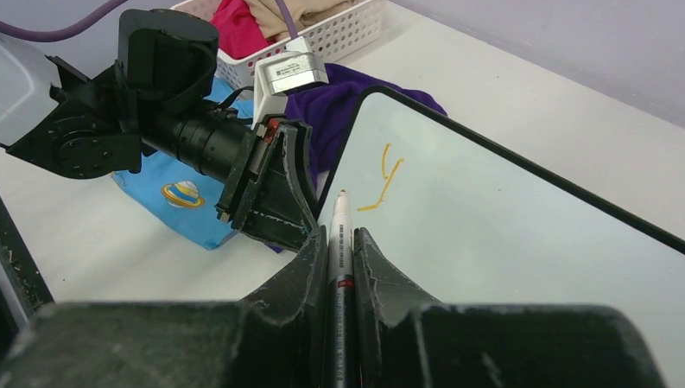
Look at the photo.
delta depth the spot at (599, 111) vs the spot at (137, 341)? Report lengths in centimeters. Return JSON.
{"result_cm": 48.4}

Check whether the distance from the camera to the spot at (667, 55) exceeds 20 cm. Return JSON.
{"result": true}

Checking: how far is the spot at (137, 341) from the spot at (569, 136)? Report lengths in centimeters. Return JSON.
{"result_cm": 56.7}

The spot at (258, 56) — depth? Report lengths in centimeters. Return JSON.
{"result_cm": 49.8}

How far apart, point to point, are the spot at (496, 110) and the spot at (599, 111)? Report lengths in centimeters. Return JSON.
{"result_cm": 14.3}

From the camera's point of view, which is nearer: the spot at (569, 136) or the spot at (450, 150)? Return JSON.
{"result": "spot at (450, 150)"}

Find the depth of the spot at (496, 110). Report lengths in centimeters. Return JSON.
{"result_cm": 52.9}

